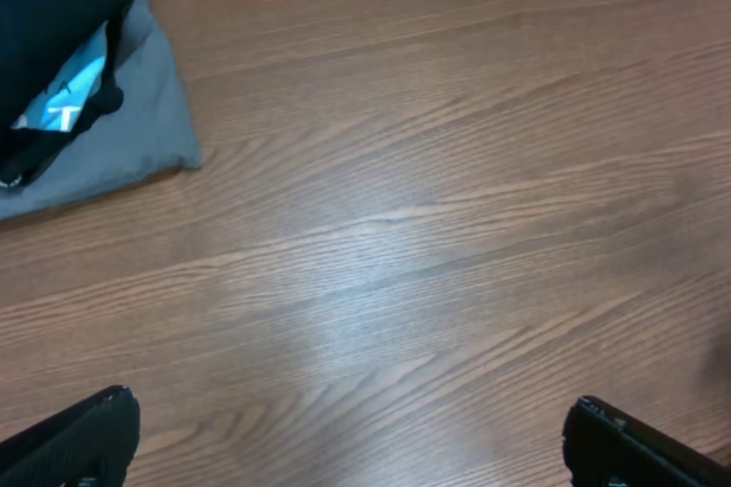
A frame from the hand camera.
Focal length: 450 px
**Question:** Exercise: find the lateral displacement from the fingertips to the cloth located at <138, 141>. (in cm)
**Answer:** 21.5 cm to the left

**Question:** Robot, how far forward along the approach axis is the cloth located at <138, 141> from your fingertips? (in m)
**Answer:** Roughly 0.377 m

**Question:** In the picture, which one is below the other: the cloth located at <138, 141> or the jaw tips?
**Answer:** The jaw tips

